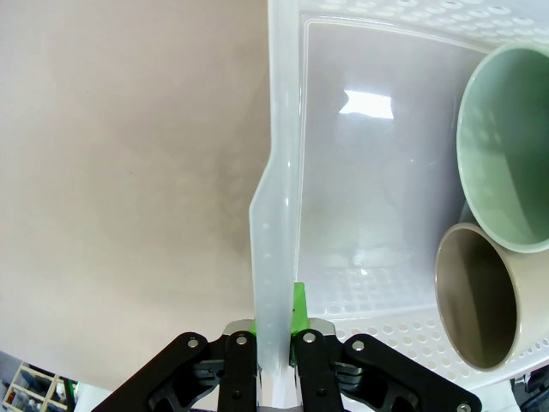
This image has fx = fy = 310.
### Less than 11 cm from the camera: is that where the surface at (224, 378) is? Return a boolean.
True

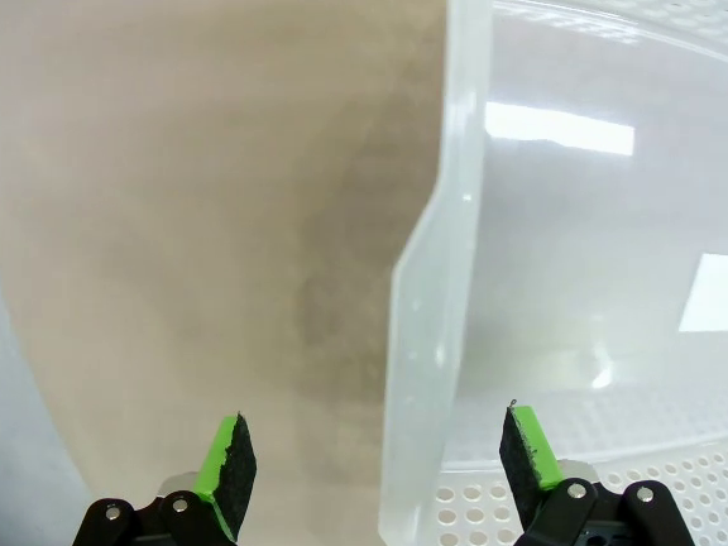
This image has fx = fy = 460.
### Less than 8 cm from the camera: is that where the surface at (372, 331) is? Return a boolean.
False

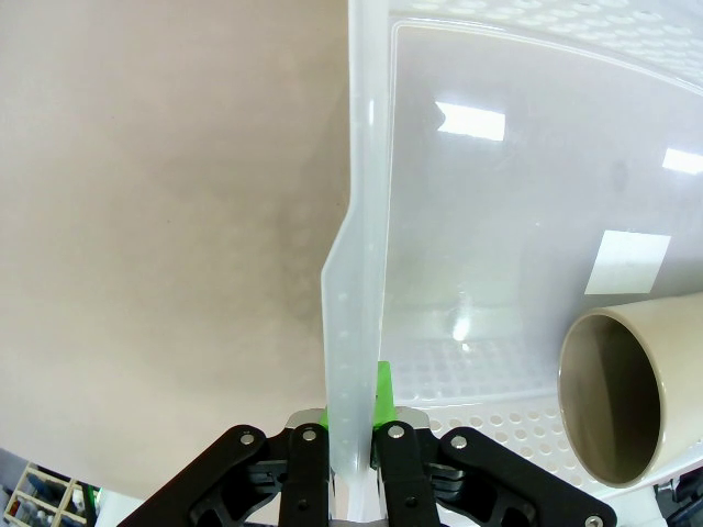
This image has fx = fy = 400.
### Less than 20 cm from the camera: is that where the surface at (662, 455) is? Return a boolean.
True

